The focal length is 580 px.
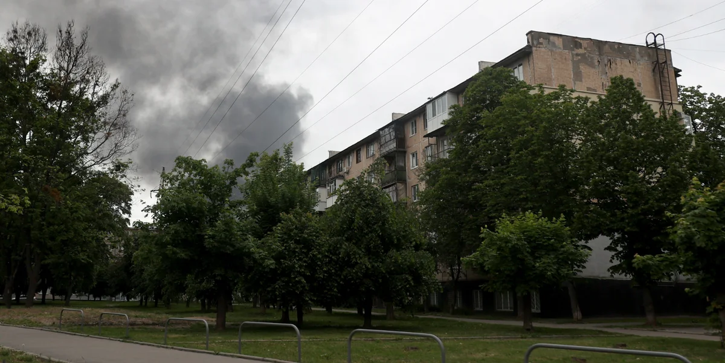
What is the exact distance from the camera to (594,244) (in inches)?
1531

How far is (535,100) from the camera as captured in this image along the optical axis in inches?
1334

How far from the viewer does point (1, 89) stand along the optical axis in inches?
1109

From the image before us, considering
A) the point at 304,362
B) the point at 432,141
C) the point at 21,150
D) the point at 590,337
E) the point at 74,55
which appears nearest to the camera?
the point at 304,362

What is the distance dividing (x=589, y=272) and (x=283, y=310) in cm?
2077

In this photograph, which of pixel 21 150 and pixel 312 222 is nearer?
pixel 312 222

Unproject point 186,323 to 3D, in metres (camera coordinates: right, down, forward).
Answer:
(-8.49, 6.86, 28.19)

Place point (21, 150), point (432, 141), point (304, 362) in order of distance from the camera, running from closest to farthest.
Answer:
point (304, 362), point (21, 150), point (432, 141)

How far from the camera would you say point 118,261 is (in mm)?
66625

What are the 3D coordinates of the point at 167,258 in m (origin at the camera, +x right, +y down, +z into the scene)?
(-8.11, 3.17, 24.16)

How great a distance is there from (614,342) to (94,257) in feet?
124

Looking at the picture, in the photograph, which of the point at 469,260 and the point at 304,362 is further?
the point at 469,260

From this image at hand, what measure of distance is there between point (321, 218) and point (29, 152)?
56.4 ft

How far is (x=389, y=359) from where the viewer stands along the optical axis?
13.7 metres

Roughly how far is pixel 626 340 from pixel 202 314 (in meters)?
32.2

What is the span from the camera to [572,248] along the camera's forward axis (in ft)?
79.9

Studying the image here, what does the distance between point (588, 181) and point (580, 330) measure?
861 cm

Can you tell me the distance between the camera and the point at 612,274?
30750 millimetres

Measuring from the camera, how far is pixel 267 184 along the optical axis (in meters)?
32.9

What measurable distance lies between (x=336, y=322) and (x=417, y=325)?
203 inches

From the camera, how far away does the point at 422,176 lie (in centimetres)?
4397

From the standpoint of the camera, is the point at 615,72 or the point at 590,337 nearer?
the point at 590,337

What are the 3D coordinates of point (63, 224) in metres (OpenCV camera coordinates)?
(-19.51, 2.82, 37.97)
